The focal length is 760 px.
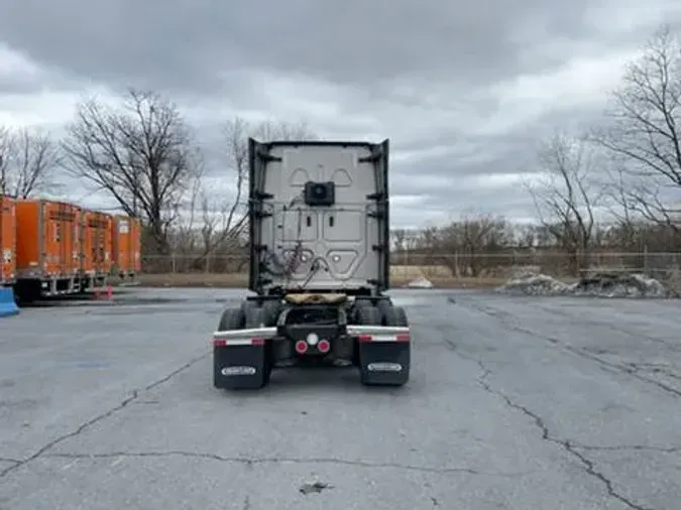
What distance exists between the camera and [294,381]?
9.87 metres

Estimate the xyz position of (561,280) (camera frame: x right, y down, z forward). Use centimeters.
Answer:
(1214, 141, 4194)

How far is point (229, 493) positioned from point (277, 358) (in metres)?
4.25

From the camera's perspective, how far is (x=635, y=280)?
33.3 meters

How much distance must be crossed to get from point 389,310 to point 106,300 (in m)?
21.7

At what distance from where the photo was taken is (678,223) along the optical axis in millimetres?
47062

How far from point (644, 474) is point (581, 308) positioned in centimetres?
1975

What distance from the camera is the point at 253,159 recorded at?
35.6ft

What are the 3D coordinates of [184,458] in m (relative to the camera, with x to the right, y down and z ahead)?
(-1.21, 1.57, 5.89)

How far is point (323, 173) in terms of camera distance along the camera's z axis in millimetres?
11117

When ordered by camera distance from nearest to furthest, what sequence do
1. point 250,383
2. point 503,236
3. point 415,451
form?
point 415,451, point 250,383, point 503,236

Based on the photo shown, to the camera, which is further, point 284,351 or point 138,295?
point 138,295

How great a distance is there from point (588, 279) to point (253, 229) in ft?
88.4

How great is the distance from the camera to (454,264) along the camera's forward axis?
48.2m

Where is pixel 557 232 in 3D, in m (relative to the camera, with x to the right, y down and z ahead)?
(16.52, -1.73, 58.16)

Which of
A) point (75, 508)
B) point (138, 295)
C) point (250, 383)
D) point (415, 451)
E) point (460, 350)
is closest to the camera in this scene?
point (75, 508)

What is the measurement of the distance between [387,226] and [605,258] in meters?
37.1

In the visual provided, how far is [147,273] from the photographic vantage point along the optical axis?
5078cm

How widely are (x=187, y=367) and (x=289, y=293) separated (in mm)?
1858

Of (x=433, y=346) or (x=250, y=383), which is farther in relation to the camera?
(x=433, y=346)

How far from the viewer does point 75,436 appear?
6.62 metres

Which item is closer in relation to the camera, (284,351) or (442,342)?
(284,351)

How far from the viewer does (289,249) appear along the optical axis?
11.1 meters
